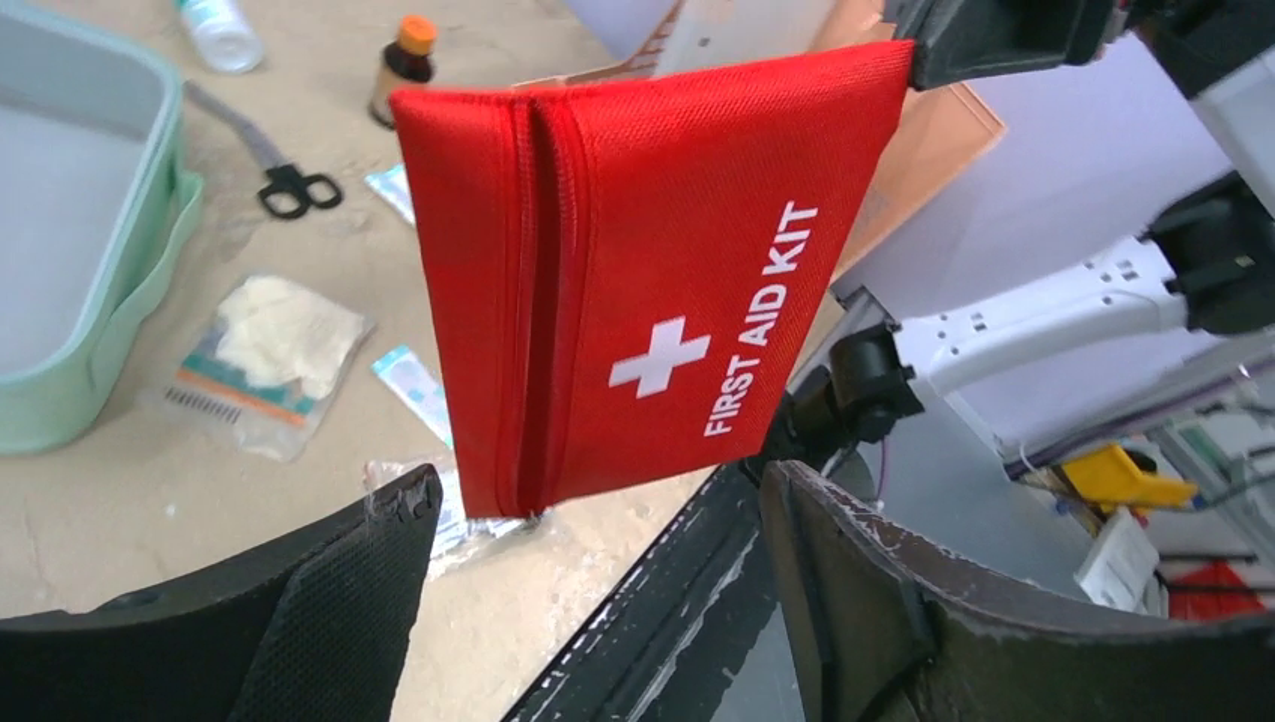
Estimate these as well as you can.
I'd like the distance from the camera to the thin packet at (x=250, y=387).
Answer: 421 millimetres.
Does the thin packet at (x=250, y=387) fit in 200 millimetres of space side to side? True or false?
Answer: True.
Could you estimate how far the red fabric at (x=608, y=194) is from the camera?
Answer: 146 millimetres.
